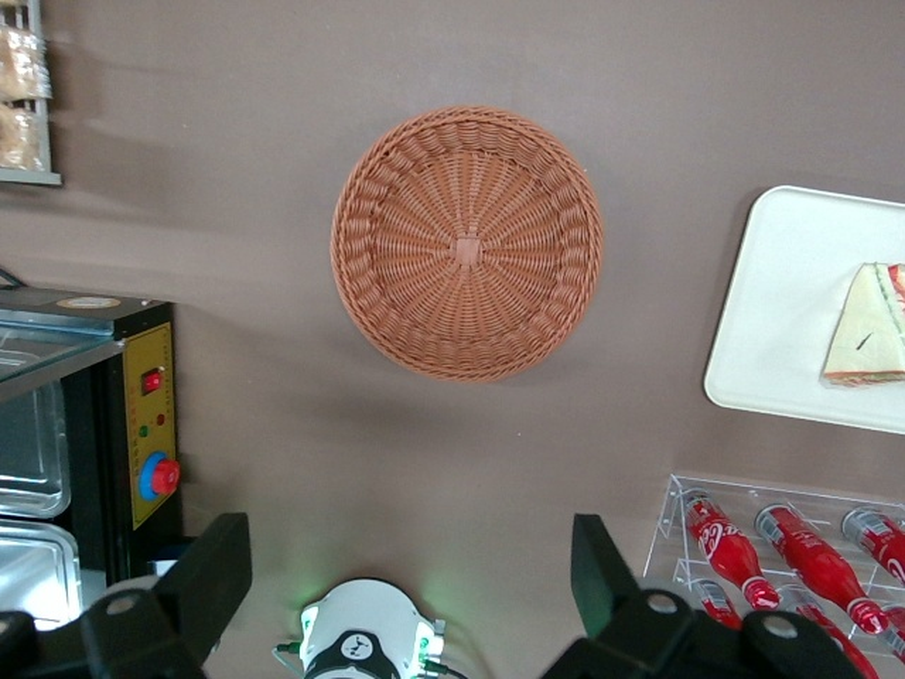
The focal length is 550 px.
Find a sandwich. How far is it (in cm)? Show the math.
Pixel: (864, 327)
Endpoints: (863, 265), (863, 384)
Span in pixels = 384 - 265 = 119 px
Actual span: about 14.2 cm
Distance from the camera = focal length * actual span / span in pixels = 550 * 14.2 / 119 = 65.6 cm
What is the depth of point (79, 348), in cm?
52.1
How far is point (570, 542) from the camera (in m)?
0.738
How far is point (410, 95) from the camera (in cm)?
60.6
